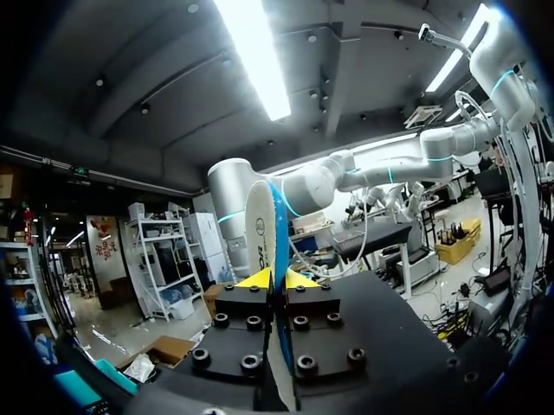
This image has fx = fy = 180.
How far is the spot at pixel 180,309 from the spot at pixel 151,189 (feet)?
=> 8.7
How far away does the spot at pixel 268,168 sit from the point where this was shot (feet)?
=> 15.8
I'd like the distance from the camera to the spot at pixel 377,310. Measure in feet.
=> 1.4
